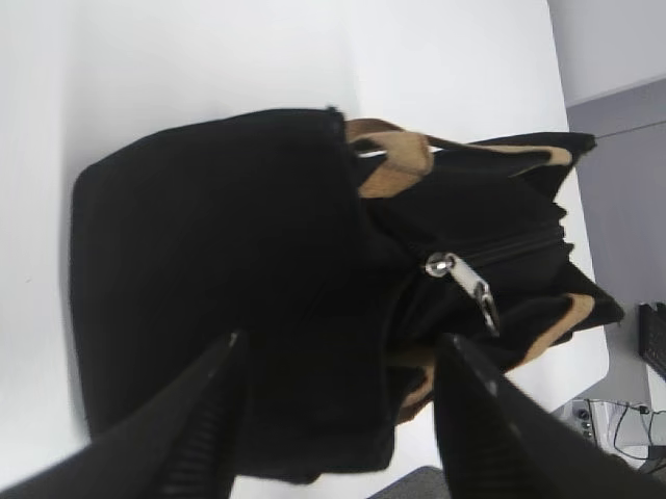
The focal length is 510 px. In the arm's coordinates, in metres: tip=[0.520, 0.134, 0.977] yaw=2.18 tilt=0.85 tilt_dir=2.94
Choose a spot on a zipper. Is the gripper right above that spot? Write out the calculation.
Zipper: at (509, 250)
Spot straight below the gripper: (93, 347)
Offset right in the picture ≈ 0.128 m
Offset up in the picture ≈ 0.047 m
Picture right, in the arm's axes = (cos(yaw), sin(yaw)) = (cos(2.18), sin(2.18)) = (-0.572, 0.820)
Picture up, in the arm's axes = (-sin(yaw), cos(yaw)) = (-0.820, -0.572)
Move = offset right × picture right + offset up × picture up = 0.128 × (-0.572, 0.820) + 0.047 × (-0.820, -0.572) = (-0.112, 0.078) m
Target = tip + move = (0.520, 0.134) + (-0.112, 0.078) = (0.408, 0.212) m
Distance to move = √((-0.112)² + 0.078²) = 0.136 m
Lined up (within 0.02 m)? 0.136 ≥ 0.02, so no
